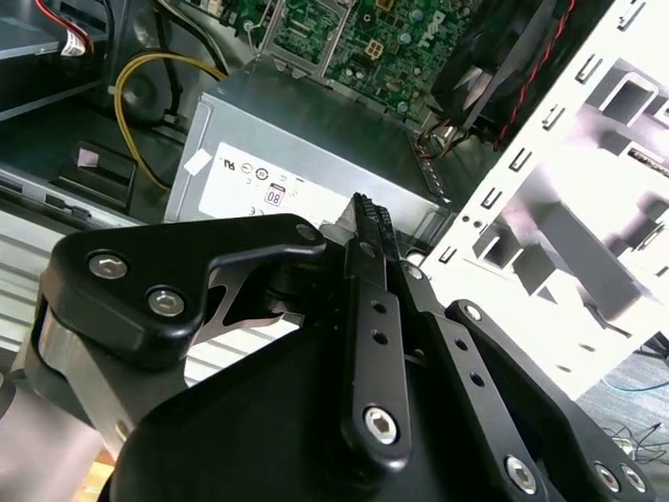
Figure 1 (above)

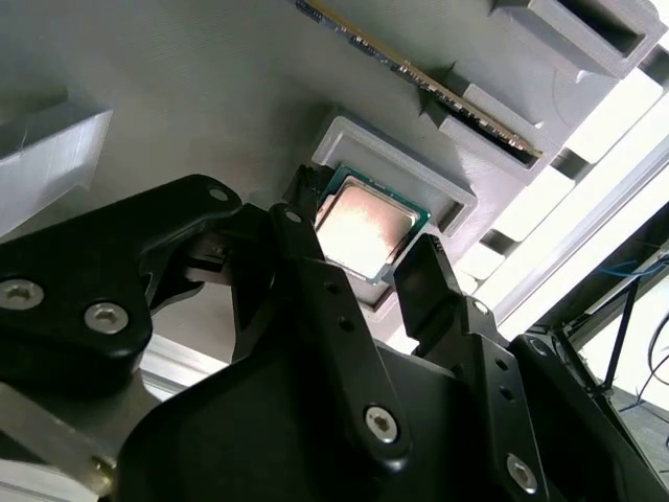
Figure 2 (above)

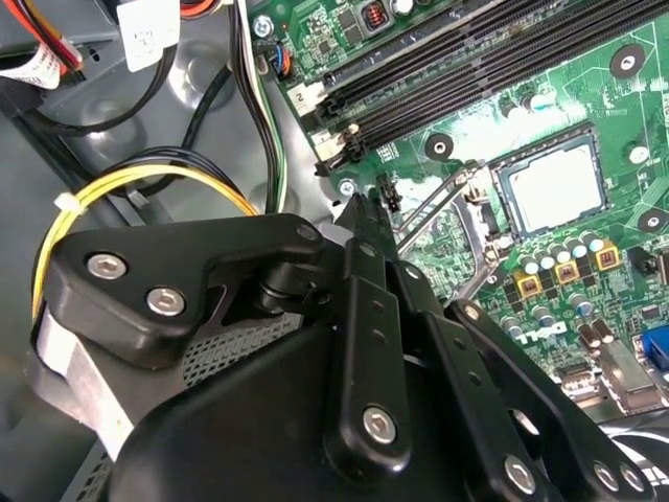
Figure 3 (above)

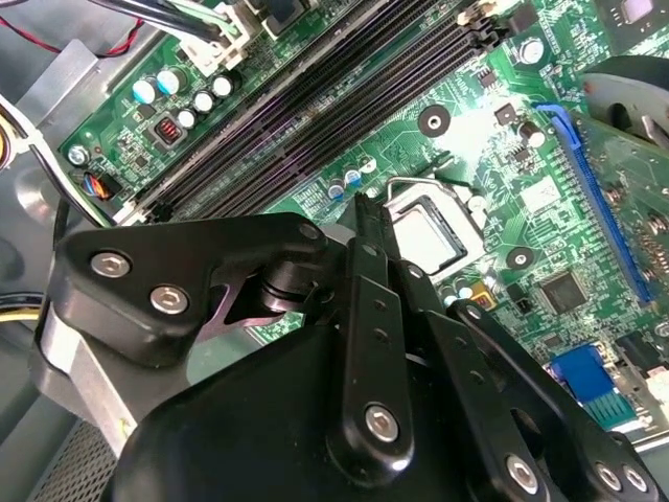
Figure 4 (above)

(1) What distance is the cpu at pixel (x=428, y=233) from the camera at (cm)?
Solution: Around 17.4 cm.
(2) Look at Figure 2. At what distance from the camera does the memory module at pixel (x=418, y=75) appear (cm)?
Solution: Around 11.2 cm.
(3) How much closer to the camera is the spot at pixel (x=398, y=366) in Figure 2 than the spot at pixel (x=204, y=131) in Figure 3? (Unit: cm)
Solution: 10.3 cm.
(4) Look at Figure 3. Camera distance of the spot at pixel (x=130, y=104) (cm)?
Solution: Around 18.7 cm.
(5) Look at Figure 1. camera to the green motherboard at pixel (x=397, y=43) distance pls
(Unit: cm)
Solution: Around 30.6 cm.
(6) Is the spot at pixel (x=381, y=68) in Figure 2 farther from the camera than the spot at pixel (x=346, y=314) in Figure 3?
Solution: Yes.
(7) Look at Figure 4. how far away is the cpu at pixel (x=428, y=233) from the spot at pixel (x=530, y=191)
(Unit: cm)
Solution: Around 4.4 cm.
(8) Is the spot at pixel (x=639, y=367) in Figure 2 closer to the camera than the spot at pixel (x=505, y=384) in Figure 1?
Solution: No.
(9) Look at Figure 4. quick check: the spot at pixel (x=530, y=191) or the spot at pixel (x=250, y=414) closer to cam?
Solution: The spot at pixel (x=250, y=414).
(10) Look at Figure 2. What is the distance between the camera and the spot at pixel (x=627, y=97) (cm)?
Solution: Around 14.1 cm.
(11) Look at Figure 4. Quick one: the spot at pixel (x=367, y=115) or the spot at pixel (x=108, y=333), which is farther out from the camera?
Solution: The spot at pixel (x=367, y=115).
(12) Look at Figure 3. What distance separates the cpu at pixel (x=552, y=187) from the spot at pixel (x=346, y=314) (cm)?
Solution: Around 13.0 cm.
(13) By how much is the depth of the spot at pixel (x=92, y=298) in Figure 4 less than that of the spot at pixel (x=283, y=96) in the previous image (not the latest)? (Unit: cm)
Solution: 10.1 cm.
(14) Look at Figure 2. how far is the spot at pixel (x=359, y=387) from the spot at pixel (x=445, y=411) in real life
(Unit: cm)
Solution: Around 2.4 cm.
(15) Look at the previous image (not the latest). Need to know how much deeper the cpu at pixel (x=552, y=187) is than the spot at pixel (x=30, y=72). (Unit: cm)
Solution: Around 6.1 cm.
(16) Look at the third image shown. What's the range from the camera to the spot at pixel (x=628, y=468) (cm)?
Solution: Around 8.6 cm.
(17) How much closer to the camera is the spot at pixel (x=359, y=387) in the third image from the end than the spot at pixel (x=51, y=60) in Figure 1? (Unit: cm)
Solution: 19.0 cm.
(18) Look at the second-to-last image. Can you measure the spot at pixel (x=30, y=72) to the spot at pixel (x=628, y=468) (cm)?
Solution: Around 17.6 cm.
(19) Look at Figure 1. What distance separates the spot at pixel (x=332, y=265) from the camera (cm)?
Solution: Around 11.9 cm.
